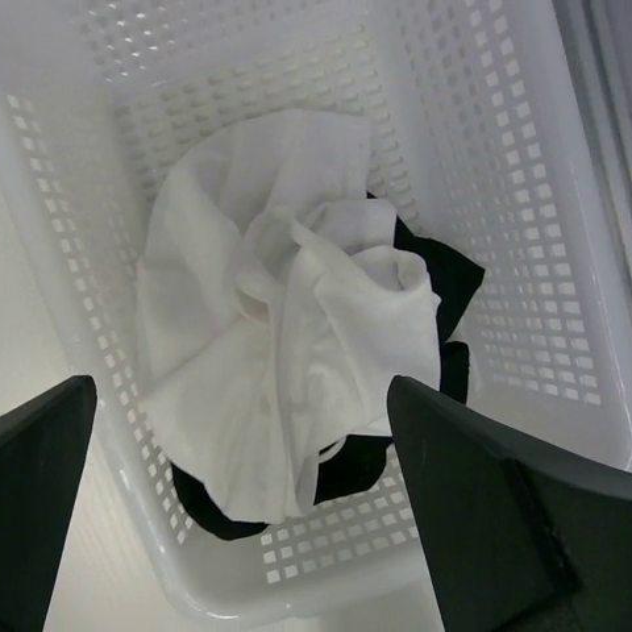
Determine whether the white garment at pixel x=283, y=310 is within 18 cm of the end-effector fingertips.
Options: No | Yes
Yes
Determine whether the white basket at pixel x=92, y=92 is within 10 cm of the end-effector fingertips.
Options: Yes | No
No
